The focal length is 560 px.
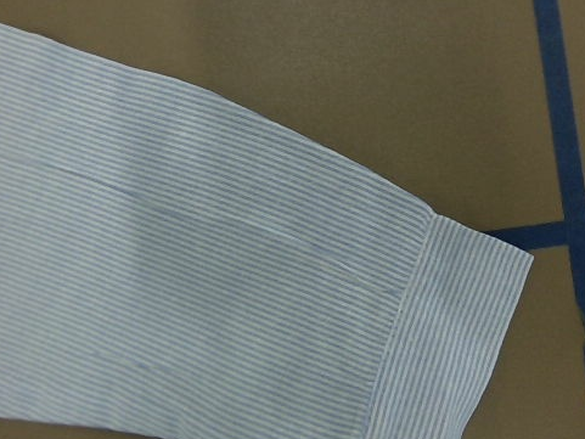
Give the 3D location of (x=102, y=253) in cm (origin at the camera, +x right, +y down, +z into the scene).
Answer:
(-7.8, 1.4, 23.5)

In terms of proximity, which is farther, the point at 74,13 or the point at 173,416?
the point at 74,13

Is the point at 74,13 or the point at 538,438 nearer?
the point at 538,438

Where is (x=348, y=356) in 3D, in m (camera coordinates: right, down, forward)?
(0.022, 0.054, 0.218)

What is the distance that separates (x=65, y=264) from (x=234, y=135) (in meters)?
0.088

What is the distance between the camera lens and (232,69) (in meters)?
0.239

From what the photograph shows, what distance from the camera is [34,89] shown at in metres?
0.243

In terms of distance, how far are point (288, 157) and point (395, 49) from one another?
0.208 ft

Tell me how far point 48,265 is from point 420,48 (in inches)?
7.00

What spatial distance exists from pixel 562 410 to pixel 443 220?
3.56 inches

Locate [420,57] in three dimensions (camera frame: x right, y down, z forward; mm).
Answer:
(52, -66, 230)

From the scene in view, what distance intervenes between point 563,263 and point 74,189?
0.663 ft

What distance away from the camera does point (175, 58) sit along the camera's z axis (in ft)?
0.792

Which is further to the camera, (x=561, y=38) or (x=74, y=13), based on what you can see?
(x=74, y=13)

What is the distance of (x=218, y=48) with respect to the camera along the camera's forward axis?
240 mm

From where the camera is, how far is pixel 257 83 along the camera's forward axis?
23.7 cm

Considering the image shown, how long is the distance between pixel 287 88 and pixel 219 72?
3.0 centimetres

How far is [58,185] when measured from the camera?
0.785 ft

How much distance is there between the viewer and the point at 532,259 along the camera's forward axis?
0.706 ft

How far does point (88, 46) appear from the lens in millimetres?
246

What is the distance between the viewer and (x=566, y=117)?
22.2 centimetres
